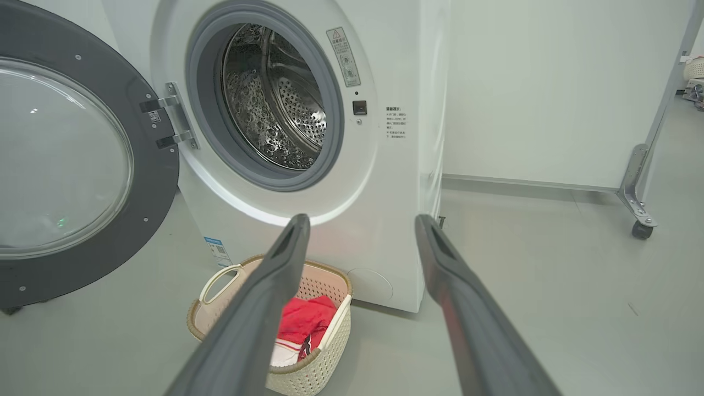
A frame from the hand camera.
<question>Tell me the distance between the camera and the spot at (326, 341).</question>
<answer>Around 447mm</answer>
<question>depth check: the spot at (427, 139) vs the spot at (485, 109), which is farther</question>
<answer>The spot at (485, 109)</answer>
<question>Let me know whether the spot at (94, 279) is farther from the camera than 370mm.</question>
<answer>Yes</answer>
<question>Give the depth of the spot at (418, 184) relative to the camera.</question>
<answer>Around 442mm</answer>
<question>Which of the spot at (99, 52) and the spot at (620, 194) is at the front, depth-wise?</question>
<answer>The spot at (99, 52)</answer>
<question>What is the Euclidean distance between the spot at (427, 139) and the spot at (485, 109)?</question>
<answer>Around 604mm</answer>
